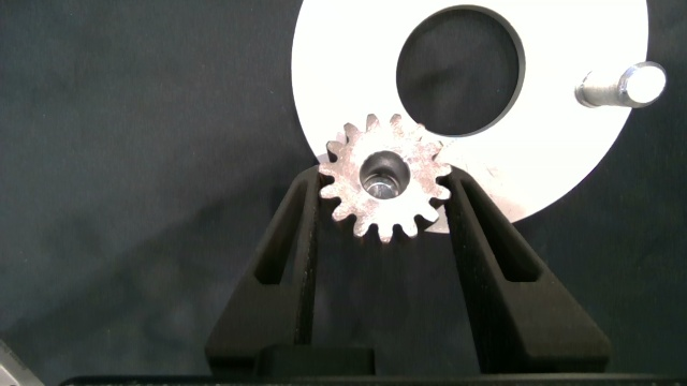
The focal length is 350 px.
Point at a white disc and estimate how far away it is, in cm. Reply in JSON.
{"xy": [528, 157], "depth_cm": 14.6}
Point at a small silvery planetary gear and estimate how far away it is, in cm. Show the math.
Pixel: (384, 171)
Endpoints: (384, 124), (384, 241)
Size in the image = 241 - 124 = 117 px
Real size ≈ 3.6 cm
Distance = focal length * real size / size in the image = 350 * 3.6 / 117 = 10.8 cm
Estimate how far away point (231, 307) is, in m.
0.072
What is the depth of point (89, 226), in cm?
18.5
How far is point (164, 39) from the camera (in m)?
0.153
